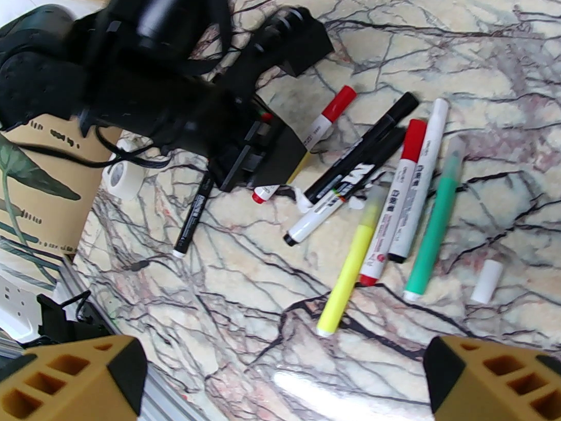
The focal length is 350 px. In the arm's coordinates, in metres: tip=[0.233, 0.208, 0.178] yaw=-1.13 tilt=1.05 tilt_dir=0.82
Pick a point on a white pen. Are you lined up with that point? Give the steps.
White pen: at (413, 207)
Going straight down, the gripper lands at: (422, 320)
Error right in the picture: about 0.004 m
Error up in the picture: about 0.088 m
Picture right, in the arm's axes = (cos(yaw), sin(yaw)) = (cos(-1.13), sin(-1.13)) = (0.427, -0.904)
Picture up, in the arm's axes = (-sin(yaw), cos(yaw)) = (0.904, 0.427)
Move = error right * picture right + error up * picture up = 0.004 * (0.427, -0.904) + 0.088 * (0.904, 0.427) = (0.081, 0.034) m
New position = tip + move = (0.233, 0.208) + (0.081, 0.034) = (0.314, 0.242) m
Distance to move = sqrt(0.081^2 + 0.034^2) = 0.088 m
Lined up (within 0.02 m)? 0.088 >= 0.02, so no
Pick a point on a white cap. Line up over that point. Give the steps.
White cap: at (488, 280)
Going straight down, the gripper lands at: (422, 320)
Error right in the picture: about 0.055 m
Error up in the picture: about 0.020 m
Picture right, in the arm's axes = (cos(yaw), sin(yaw)) = (cos(-1.13), sin(-1.13)) = (0.427, -0.904)
Picture up, in the arm's axes = (-sin(yaw), cos(yaw)) = (0.904, 0.427)
Move = error right * picture right + error up * picture up = 0.055 * (0.427, -0.904) + 0.020 * (0.904, 0.427) = (0.042, -0.041) m
New position = tip + move = (0.233, 0.208) + (0.042, -0.041) = (0.275, 0.167) m
Distance to move = sqrt(0.042^2 + (-0.041)^2) = 0.059 m
Lined up already (within 0.02 m)? 0.059 >= 0.02, so no
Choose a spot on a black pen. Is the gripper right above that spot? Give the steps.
Black pen: at (194, 210)
Going straight down, the gripper lands at: (422, 320)
Error right in the picture: about -0.248 m
Error up in the picture: about 0.135 m
Picture right, in the arm's axes = (cos(yaw), sin(yaw)) = (cos(-1.13), sin(-1.13)) = (0.427, -0.904)
Picture up, in the arm's axes = (-sin(yaw), cos(yaw)) = (0.904, 0.427)
Move = error right * picture right + error up * picture up = -0.248 * (0.427, -0.904) + 0.135 * (0.904, 0.427) = (0.016, 0.282) m
New position = tip + move = (0.233, 0.208) + (0.016, 0.282) = (0.249, 0.490) m
Distance to move = sqrt(0.016^2 + 0.282^2) = 0.282 m
Lined up (within 0.02 m)? 0.282 >= 0.02, so no
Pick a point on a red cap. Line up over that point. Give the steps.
Red cap: at (347, 95)
Going straight down, the gripper lands at: (422, 320)
Error right in the picture: about -0.046 m
Error up in the picture: about 0.221 m
Picture right, in the arm's axes = (cos(yaw), sin(yaw)) = (cos(-1.13), sin(-1.13)) = (0.427, -0.904)
Picture up, in the arm's axes = (-sin(yaw), cos(yaw)) = (0.904, 0.427)
Move = error right * picture right + error up * picture up = -0.046 * (0.427, -0.904) + 0.221 * (0.904, 0.427) = (0.180, 0.136) m
New position = tip + move = (0.233, 0.208) + (0.180, 0.136) = (0.413, 0.344) m
Distance to move = sqrt(0.180^2 + 0.136^2) = 0.226 m
Lined up already (within 0.02 m)? 0.226 >= 0.02, so no
